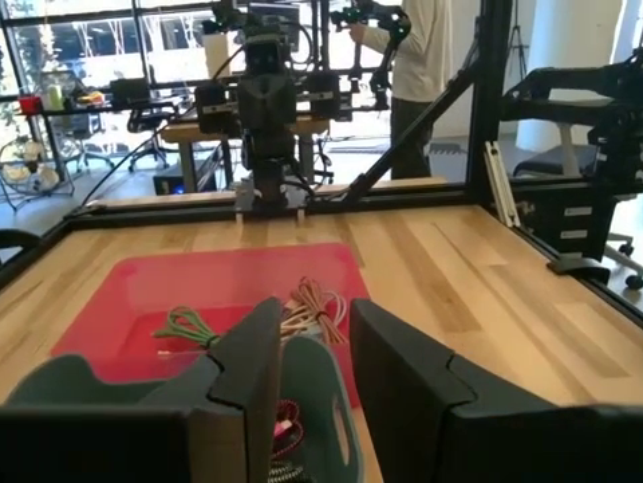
### Measure the sideways offset of the teal bin @ (x=62, y=383) from the jaws.
left by 164 mm

### Say whether I should move up or down, in my camera's view, to point at the teal bin @ (x=62, y=383).
down

### how far in front of the tool tip is the teal bin @ (x=62, y=383), along the approach
approx. 158 mm

